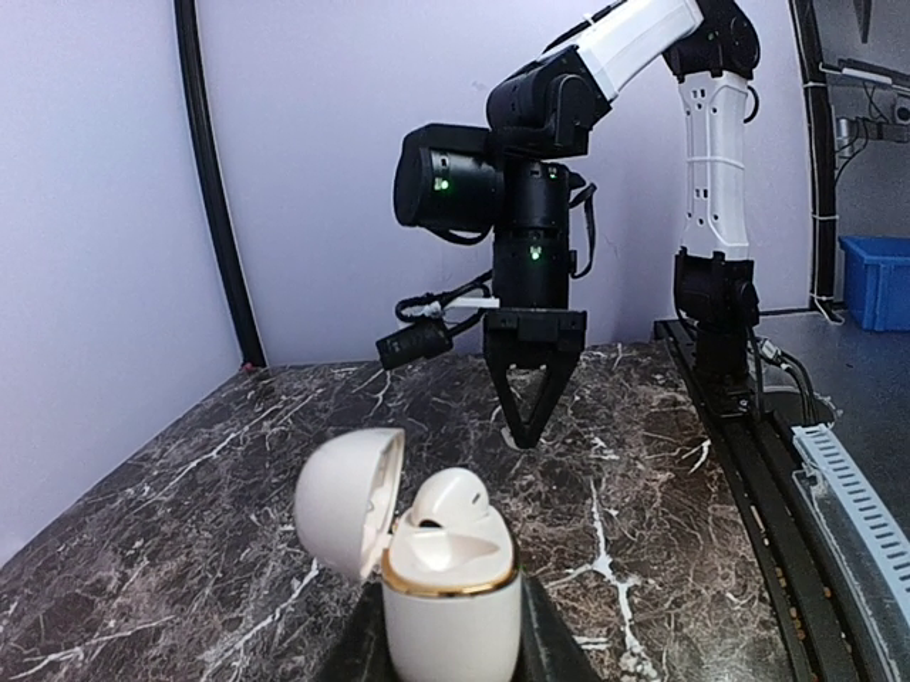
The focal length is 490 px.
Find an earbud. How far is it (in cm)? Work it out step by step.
Location: (452, 498)
Opposite edges: (415, 498), (488, 498)
Size in the image = 488 − 415 = 73 px
Physical size ≈ 1.5 cm
Depth = focal length × physical size ÷ size in the image = 490 × 1.5 ÷ 73 = 10.1 cm
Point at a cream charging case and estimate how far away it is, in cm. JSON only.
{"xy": [447, 561], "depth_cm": 7.0}
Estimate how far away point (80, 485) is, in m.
0.506
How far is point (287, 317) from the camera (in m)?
0.876
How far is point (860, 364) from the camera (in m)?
0.451
